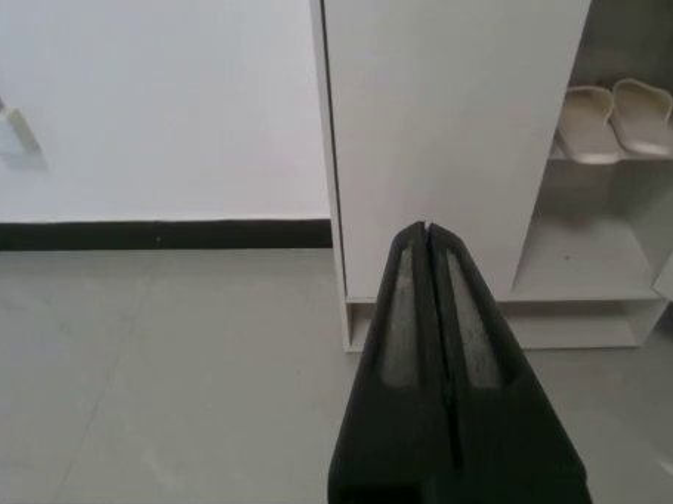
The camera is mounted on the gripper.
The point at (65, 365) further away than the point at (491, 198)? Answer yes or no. Yes.
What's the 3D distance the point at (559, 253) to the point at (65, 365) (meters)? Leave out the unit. 0.802
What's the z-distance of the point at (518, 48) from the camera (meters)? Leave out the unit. 0.436
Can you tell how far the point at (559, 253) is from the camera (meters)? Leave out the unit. 0.736
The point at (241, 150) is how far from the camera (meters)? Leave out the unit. 0.830
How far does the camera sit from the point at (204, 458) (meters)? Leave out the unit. 0.690
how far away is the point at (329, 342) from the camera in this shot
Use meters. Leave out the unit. 0.809
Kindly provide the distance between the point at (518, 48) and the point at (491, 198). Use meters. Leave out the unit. 0.173
